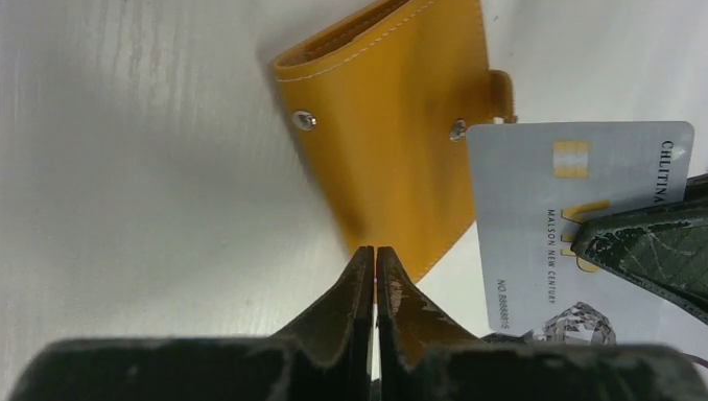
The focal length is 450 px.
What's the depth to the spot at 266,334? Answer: 16.5cm, roughly.
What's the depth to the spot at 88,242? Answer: 11.6cm, roughly.
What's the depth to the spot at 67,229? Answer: 11.2cm, roughly.
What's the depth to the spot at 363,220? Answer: 14.9cm, roughly.
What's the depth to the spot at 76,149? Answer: 10.7cm, roughly.
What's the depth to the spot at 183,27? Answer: 11.2cm, roughly.
